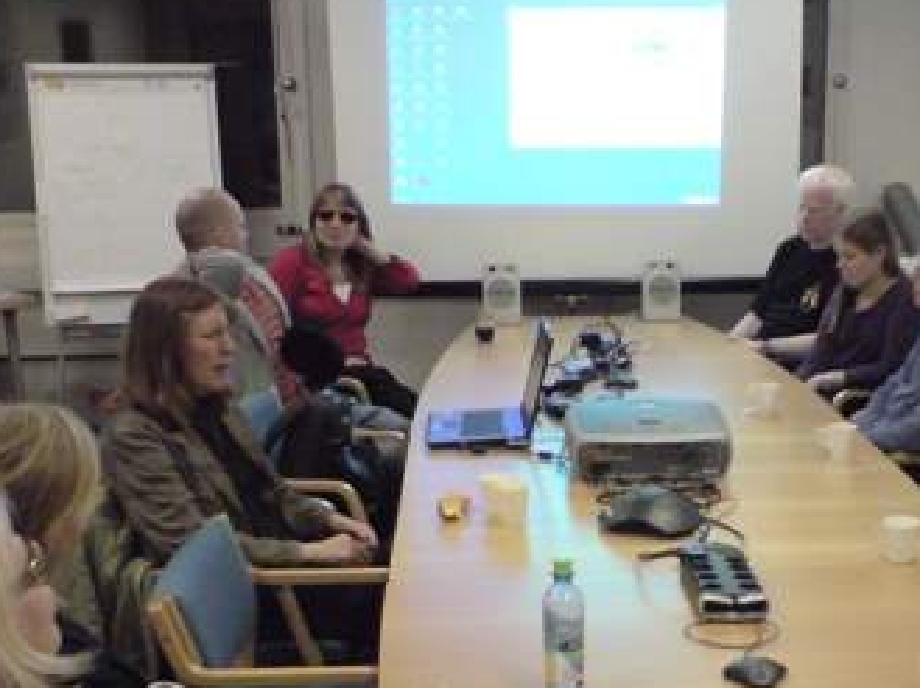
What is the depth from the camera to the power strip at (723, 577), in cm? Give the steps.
Edges: (682, 585), (762, 585)
Real span parallel to the image plane ≈ 13.1 cm
Span in pixels = 762 - 682 = 80 px
Focal length ≈ 1340 px
Distance = focal length · real span / span in pixels = 1340 · 13.1 / 80 = 219.4 cm
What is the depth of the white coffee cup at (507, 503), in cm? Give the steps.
Edges: (504, 473), (504, 527)
Real span parallel to the image plane ≈ 10.8 cm
Span in pixels = 527 - 473 = 54 px
Distance = focal length · real span / span in pixels = 1340 · 10.8 / 54 = 268.0 cm
